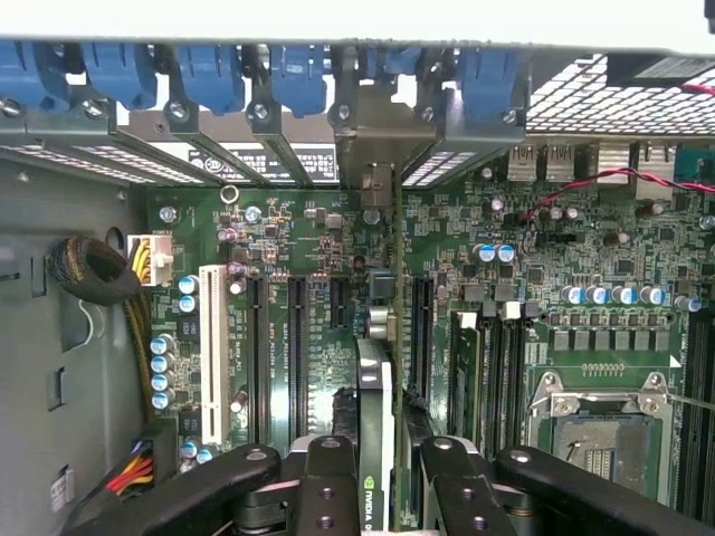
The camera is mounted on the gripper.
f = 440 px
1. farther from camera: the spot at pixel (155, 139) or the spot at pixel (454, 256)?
The spot at pixel (454, 256)
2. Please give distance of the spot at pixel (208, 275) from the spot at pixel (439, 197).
11.7 cm
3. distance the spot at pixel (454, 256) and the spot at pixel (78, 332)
16.9 cm
